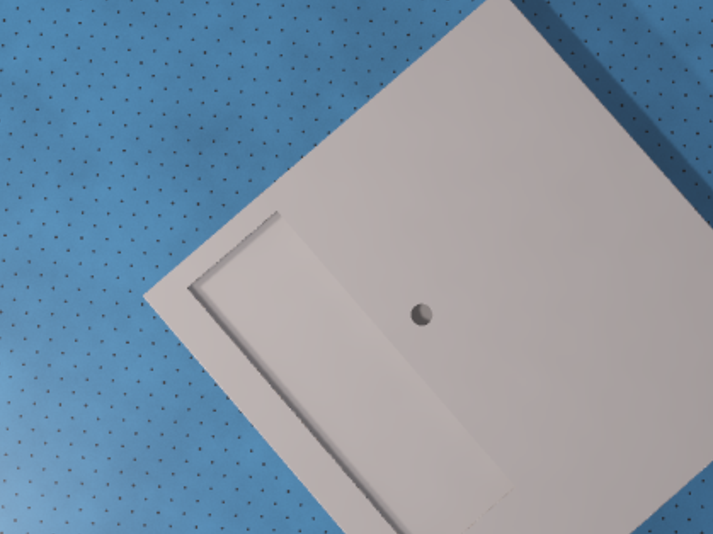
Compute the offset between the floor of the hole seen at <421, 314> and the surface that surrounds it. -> 0.8 cm
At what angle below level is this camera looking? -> 88°
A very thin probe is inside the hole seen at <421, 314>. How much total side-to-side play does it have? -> 1.0 cm
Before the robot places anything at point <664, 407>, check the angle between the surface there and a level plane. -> 0°
